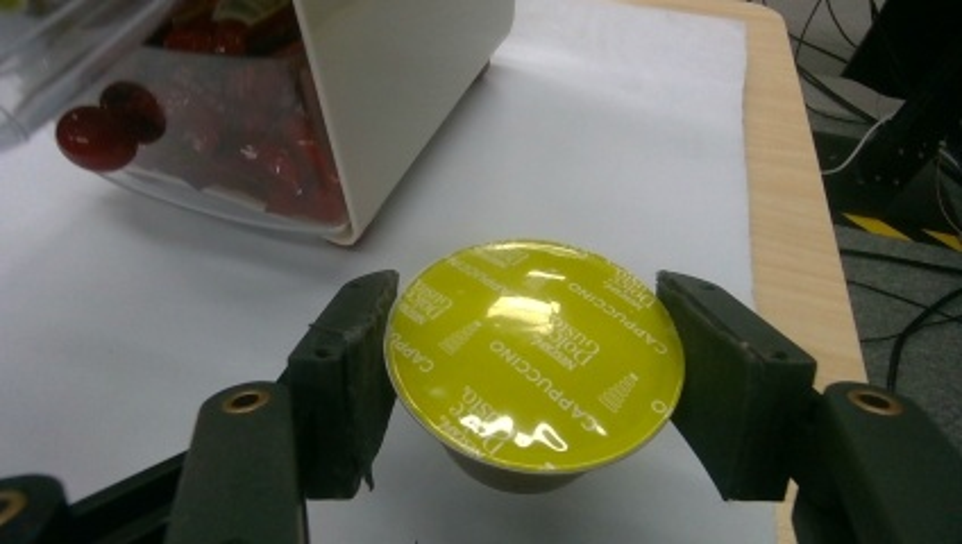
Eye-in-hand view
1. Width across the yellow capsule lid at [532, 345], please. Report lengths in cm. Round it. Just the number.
5
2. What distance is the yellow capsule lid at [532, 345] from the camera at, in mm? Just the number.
86
